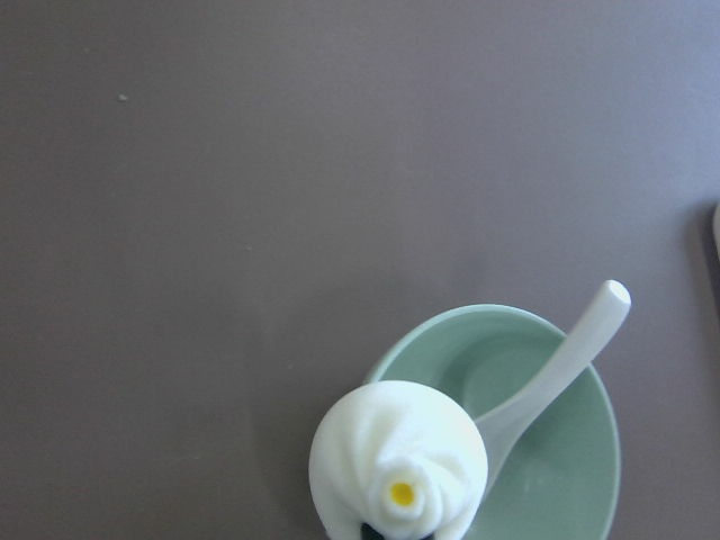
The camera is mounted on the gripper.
Q1. Find the depth of the bun located at (396, 467). (in cm)
A1. 18 cm.

Q2. What's the depth of the spot at pixel (690, 308) in this frame? (in cm)
A2. 35 cm.

Q3. Which one is closer up, the spot at pixel (361, 512) or the bowl located at (567, 484)?
A3. The spot at pixel (361, 512).

Q4. Guess how far the spot at pixel (19, 444) is from the lens. (in cm)
A4. 22 cm.

Q5. What is the depth value of the spot at pixel (156, 233)? (in cm)
A5. 25 cm.

Q6. If I'm looking through this camera, how far away is the spot at pixel (401, 277)? (in cm)
A6. 29 cm.

Q7. So how far away from us is the spot at pixel (240, 146) in this picture? (in cm)
A7. 27 cm.

